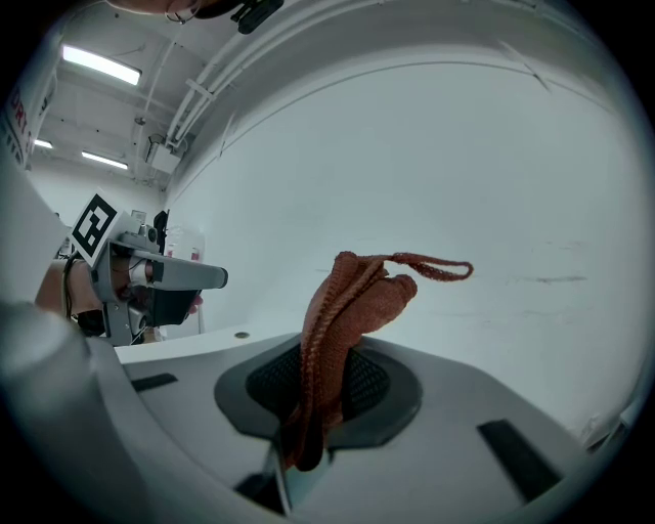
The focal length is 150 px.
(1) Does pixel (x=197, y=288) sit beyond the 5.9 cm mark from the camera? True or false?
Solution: True.
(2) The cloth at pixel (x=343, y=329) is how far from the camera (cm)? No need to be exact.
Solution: About 7 cm.
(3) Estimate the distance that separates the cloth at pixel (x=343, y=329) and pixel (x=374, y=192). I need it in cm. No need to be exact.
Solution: About 52 cm.
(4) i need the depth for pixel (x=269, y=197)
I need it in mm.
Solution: About 747 mm.
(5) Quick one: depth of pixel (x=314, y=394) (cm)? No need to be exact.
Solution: About 7 cm.
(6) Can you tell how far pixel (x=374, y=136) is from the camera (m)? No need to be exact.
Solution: About 0.51 m.
